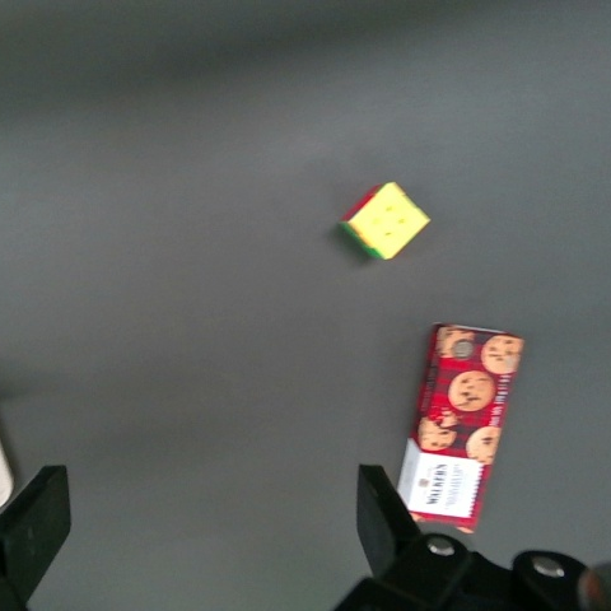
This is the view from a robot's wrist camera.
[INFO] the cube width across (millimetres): 63
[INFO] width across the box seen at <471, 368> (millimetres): 95
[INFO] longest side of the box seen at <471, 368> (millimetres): 232
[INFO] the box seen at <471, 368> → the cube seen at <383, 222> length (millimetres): 195
